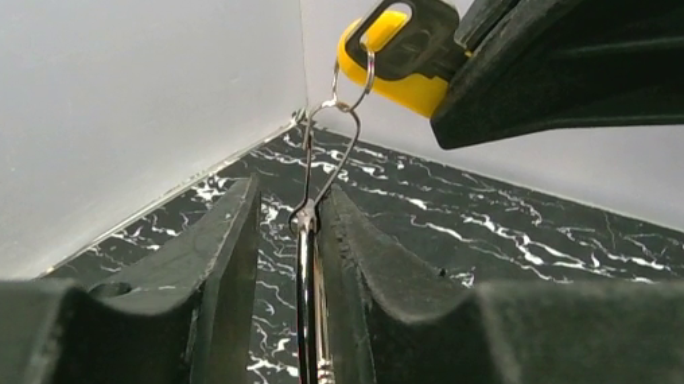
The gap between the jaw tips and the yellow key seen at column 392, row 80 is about 0.04 metres.
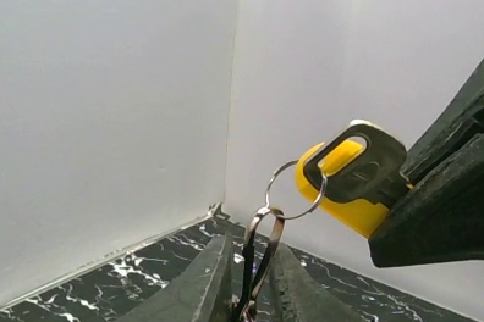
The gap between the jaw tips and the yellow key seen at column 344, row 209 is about 0.03 metres.
